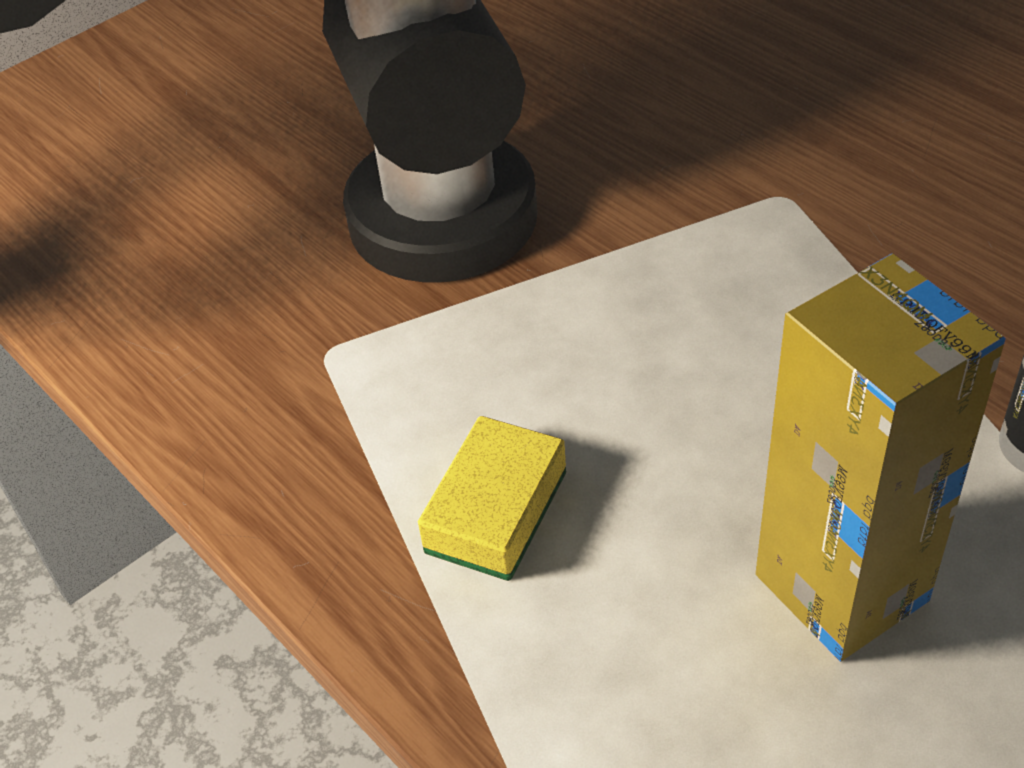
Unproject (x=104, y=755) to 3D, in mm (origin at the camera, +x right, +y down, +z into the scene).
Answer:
(-435, 396, 1453)

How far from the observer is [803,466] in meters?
0.669

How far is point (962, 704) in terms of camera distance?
2.338 ft

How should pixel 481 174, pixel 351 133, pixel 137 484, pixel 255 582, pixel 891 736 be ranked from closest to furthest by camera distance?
1. pixel 891 736
2. pixel 255 582
3. pixel 137 484
4. pixel 481 174
5. pixel 351 133

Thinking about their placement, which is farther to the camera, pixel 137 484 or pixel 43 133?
pixel 43 133

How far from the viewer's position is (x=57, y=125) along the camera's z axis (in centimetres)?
111.0

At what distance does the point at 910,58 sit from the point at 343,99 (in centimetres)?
45.8

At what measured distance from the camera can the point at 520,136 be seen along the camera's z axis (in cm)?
105.9

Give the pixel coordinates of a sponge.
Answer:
(493, 497)

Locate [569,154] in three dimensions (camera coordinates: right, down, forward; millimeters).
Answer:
(44, -175, 1041)

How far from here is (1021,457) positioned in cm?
80.4

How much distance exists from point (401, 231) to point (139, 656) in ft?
2.619

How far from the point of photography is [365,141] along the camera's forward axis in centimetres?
106.8

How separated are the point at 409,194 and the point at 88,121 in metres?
0.339

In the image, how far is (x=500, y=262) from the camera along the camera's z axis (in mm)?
955

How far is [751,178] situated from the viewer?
3.305 feet

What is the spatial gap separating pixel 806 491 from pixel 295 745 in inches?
36.07

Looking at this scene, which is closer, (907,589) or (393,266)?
(907,589)
